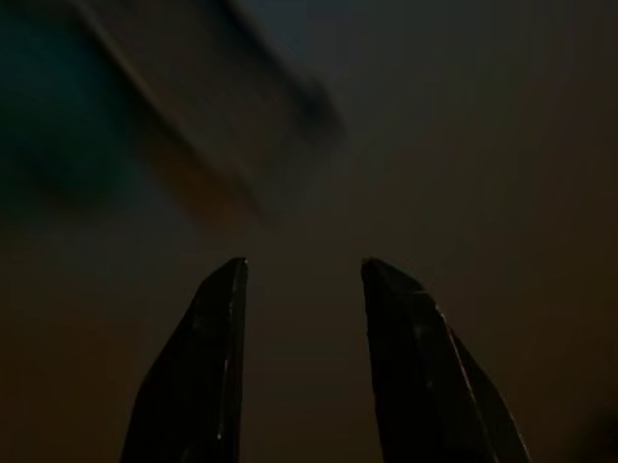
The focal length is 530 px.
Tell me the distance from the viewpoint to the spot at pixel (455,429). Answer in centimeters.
About 7.1 cm.

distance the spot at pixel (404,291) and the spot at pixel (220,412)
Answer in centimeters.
About 4.0 cm.

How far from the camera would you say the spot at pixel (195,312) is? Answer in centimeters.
About 8.9 cm.

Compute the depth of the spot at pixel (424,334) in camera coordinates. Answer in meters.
About 0.084 m.

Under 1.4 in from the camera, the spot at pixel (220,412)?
No.

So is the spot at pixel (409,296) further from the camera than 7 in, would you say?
No.

